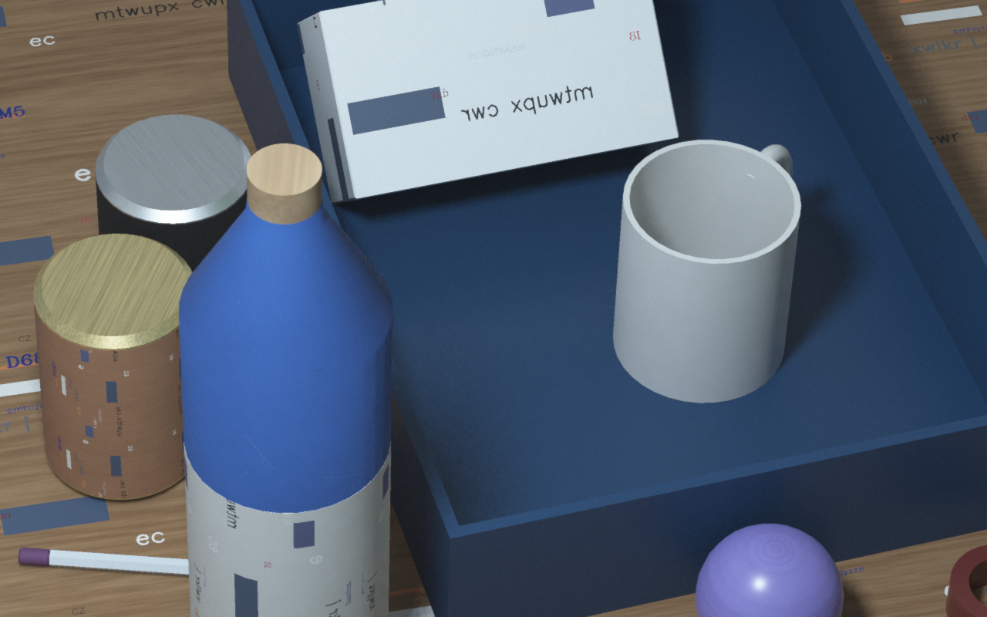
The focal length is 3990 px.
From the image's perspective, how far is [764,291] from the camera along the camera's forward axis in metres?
1.880

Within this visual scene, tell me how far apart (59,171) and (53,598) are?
28.4 centimetres

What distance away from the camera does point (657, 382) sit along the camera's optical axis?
1922mm

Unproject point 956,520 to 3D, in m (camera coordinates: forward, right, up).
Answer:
(1.864, 0.216, -0.099)

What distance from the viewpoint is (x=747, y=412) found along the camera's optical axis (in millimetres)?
1920

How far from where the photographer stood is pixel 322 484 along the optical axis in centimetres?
165.6

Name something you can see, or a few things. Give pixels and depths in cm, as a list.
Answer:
- can (112, 365): 180.2 cm
- box (480, 87): 196.6 cm

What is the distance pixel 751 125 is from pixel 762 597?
1.217 feet

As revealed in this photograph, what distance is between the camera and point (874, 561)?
185.9 cm

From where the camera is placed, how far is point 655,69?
198.7 cm

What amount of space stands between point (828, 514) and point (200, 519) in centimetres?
31.0

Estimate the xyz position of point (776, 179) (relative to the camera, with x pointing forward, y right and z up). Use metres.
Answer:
(1.905, 0.135, 0.062)

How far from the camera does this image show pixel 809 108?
6.799ft

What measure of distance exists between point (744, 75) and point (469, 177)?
0.177m

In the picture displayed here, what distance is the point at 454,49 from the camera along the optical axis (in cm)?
196.4

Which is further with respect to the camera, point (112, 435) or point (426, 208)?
point (426, 208)

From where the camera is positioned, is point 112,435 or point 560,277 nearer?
point 112,435

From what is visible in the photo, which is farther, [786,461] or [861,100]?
[861,100]
